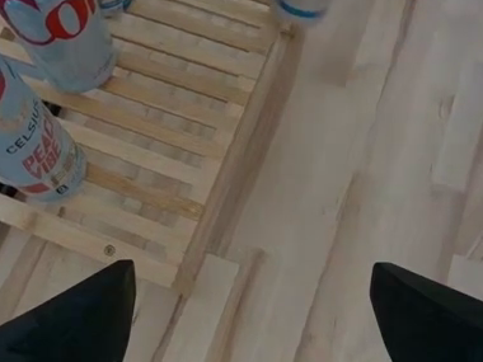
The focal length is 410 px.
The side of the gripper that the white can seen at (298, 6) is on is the right.
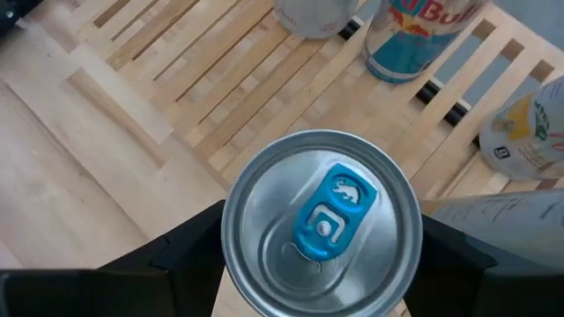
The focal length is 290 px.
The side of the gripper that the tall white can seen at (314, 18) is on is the right.
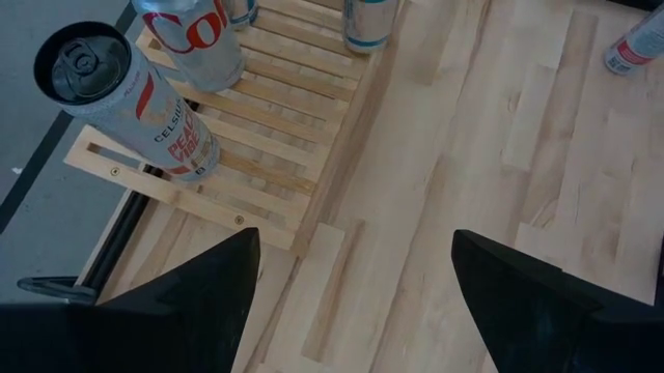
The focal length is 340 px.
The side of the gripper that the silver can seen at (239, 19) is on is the left.
